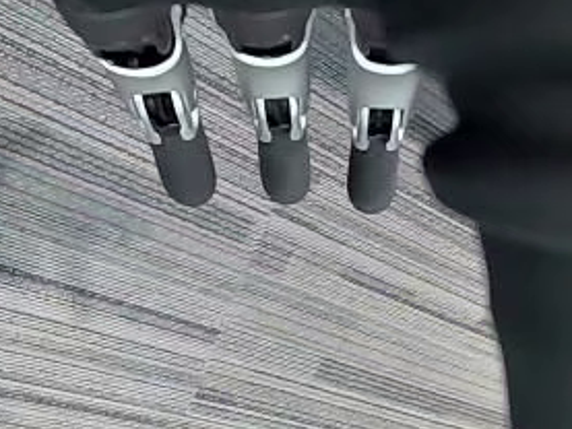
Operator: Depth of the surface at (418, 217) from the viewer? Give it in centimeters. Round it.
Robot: Roughly 75 centimeters from the viewpoint.
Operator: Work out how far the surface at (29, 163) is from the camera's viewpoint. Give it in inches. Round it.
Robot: Approximately 22 inches.
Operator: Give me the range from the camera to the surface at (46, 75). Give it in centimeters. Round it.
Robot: Its depth is about 55 centimeters.
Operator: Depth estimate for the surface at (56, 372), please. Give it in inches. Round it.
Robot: Around 24 inches.
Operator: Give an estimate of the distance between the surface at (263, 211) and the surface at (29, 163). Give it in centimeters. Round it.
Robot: approx 23 centimeters
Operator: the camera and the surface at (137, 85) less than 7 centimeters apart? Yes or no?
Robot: no
